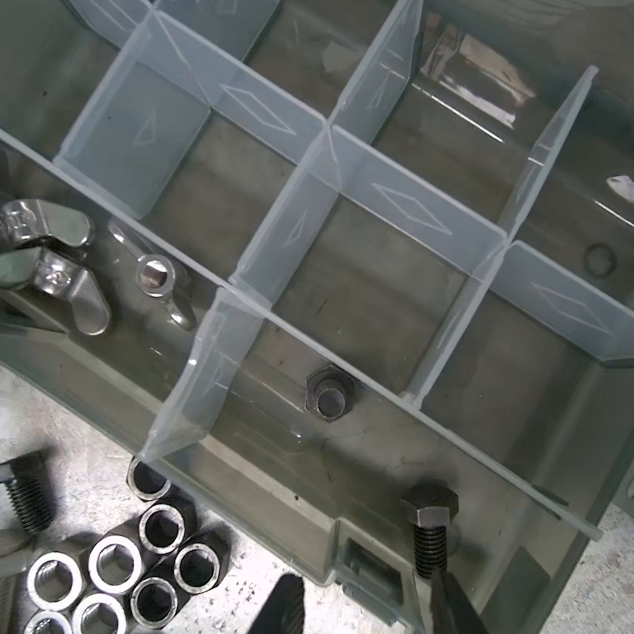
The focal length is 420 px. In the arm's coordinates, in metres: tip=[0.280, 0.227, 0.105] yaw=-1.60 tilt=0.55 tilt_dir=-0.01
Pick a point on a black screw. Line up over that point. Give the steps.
Black screw: pixel (428, 523)
Going straight down, the gripper lands at: (360, 492)
Gap right in the image ≈ 0.027 m
Gap up in the image ≈ -0.006 m
Image right, in the arm's axes = (cos(yaw), sin(yaw)) = (cos(-1.60), sin(-1.60)) = (-0.029, -1.000)
Image up, in the arm's axes = (-sin(yaw), cos(yaw)) = (1.000, -0.029)
Move = gap right · image right + gap up · image up = 0.027 · (-0.029, -1.000) + (-0.006) · (1.000, -0.029) = (-0.007, -0.027) m
New position = tip + move = (0.280, 0.227) + (-0.007, -0.027) = (0.273, 0.200) m
Length of the move = √((-0.007)² + (-0.027)²) = 0.028 m
Lined up already (within 0.02 m)? 0.028 ≥ 0.02, so no
